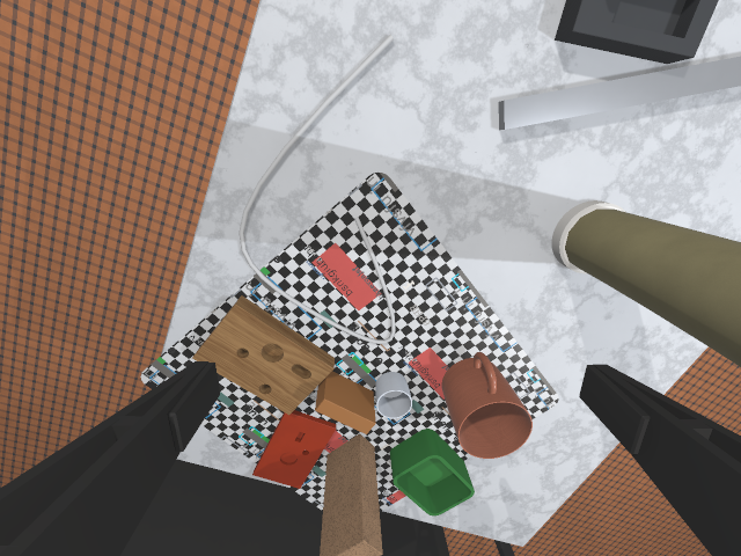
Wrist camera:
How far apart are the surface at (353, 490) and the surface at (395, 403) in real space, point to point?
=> 125mm
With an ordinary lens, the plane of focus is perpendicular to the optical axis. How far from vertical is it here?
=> 68°
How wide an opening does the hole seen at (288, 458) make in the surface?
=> 27mm
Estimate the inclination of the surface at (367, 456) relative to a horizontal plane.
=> 90°
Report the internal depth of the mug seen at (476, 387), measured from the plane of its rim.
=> 90mm
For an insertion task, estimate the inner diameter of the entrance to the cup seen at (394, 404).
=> 46mm
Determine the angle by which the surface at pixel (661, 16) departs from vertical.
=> 90°
